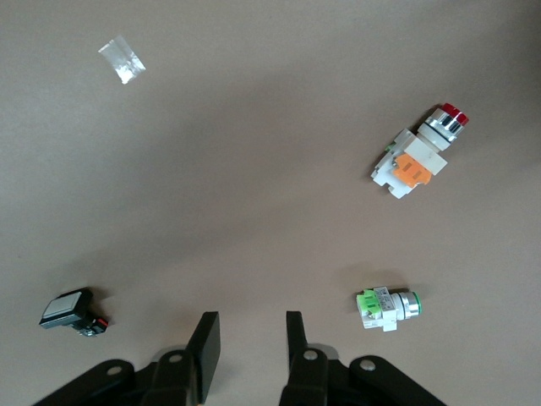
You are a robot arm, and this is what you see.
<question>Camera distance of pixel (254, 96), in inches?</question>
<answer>Approximately 10.6 inches.</answer>
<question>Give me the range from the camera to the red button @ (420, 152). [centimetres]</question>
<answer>Approximately 26.0 centimetres.</answer>
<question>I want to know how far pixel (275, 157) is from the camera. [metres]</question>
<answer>Approximately 0.295 metres.</answer>
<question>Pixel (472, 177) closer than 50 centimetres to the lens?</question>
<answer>Yes.</answer>
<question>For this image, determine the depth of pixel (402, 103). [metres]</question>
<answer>Approximately 0.270 metres.</answer>
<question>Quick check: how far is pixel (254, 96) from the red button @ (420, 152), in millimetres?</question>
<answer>Approximately 142 millimetres.</answer>
